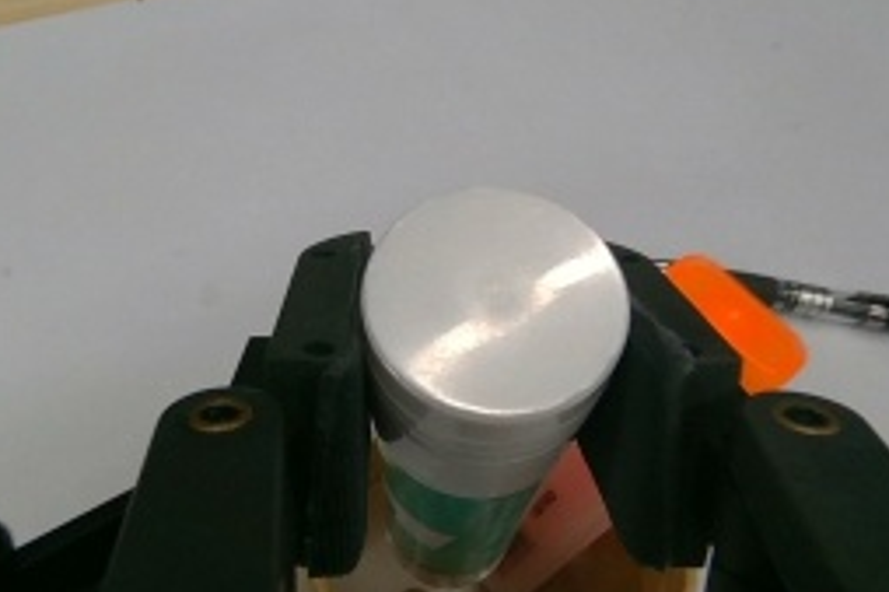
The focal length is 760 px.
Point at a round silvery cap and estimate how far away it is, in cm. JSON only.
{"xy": [495, 292], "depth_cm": 9.0}
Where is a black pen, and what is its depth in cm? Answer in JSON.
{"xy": [887, 313], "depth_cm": 27.7}
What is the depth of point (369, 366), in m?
0.088
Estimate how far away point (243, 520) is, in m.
0.061
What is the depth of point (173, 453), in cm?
6.9
